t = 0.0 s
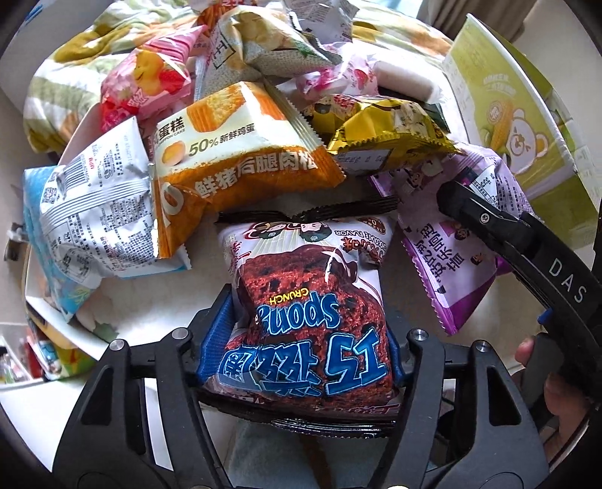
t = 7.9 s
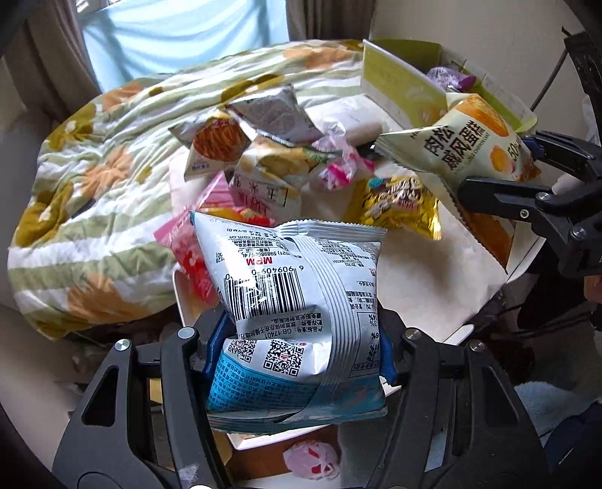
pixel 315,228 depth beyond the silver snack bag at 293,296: 3.5cm
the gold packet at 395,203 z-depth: 23.3cm
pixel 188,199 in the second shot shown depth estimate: 30.3cm
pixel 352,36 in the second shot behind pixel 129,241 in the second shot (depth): 63.7cm
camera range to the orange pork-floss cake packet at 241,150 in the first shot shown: 11.0cm
